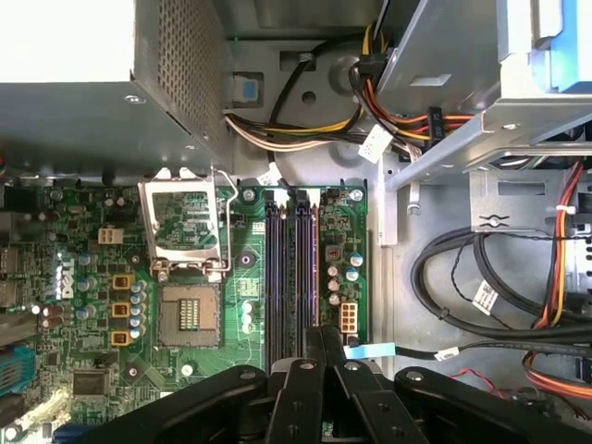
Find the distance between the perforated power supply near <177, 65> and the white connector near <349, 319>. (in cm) 17.3 centimeters
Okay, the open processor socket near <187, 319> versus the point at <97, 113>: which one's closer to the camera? The nearer one is the point at <97, 113>.
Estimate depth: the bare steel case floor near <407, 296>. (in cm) I'd estimate 25.6 centimeters.
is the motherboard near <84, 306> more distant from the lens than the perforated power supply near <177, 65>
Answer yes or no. yes
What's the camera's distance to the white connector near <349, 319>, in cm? Approximately 23.4 centimeters.
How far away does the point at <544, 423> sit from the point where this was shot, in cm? 8.4 centimeters or so.
